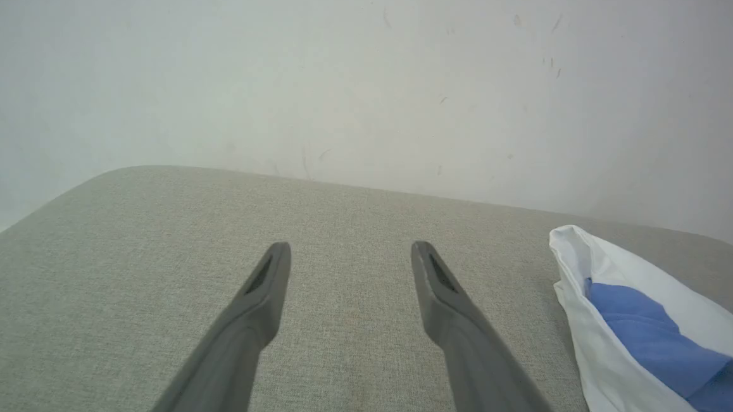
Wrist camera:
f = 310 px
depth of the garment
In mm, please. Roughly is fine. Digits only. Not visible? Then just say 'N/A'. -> 208
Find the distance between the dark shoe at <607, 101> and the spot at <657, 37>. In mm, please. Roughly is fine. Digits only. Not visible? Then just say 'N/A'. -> N/A
